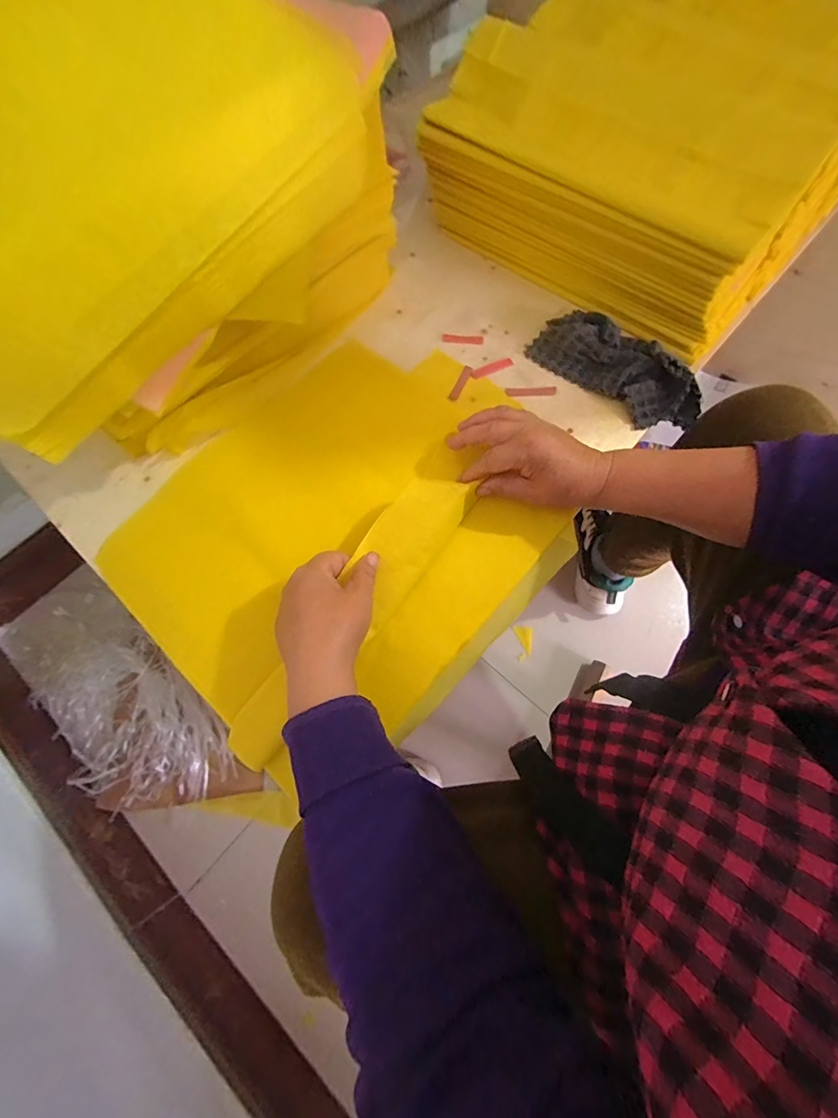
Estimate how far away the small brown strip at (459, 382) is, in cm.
46.0
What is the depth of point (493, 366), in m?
0.465
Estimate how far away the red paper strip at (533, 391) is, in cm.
45.8
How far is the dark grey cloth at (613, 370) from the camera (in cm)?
44.5
